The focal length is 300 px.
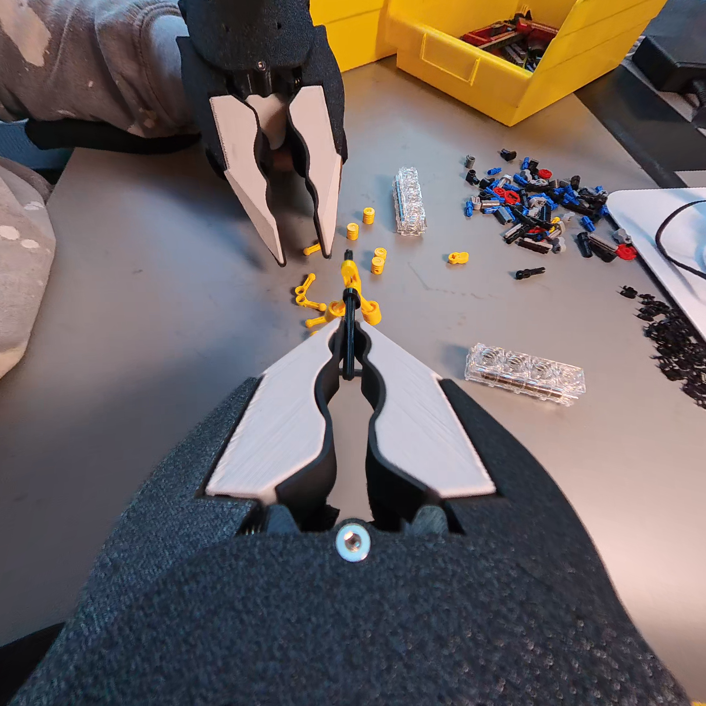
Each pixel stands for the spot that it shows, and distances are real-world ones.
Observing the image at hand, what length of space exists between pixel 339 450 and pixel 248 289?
0.444ft

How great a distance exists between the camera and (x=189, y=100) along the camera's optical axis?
17.7 cm

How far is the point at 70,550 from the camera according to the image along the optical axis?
14.5 centimetres

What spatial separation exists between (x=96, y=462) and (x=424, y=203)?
309 millimetres

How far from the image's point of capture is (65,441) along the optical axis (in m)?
0.168

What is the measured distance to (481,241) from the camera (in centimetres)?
25.6

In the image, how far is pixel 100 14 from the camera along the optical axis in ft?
0.770

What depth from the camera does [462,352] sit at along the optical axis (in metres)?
0.205

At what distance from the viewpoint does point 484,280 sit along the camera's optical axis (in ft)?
0.774

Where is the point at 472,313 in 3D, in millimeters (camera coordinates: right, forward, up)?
(89, 221, 30)

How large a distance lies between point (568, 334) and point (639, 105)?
1.326 feet

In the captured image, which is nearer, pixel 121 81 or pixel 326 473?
pixel 326 473

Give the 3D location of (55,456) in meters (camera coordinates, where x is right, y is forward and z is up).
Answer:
(-0.164, 0.164, -0.057)

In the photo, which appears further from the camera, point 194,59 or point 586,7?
point 586,7

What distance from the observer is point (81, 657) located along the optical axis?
4.2cm

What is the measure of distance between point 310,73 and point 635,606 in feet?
1.127

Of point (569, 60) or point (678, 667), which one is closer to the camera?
point (678, 667)
